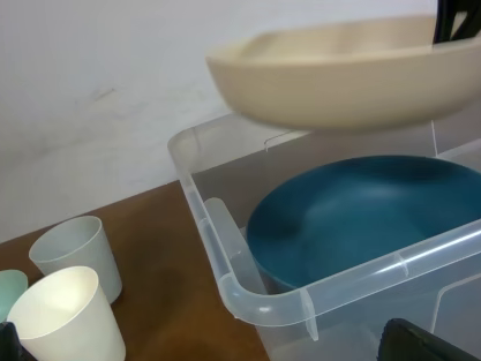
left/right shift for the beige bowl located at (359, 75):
3.1 in to the right.
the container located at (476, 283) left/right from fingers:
5.3 in to the right.
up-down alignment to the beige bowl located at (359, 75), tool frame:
1.9 in up.
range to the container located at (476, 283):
7.2 in.
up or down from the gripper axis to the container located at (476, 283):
Down.
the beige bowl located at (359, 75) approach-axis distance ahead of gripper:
5.1 in.
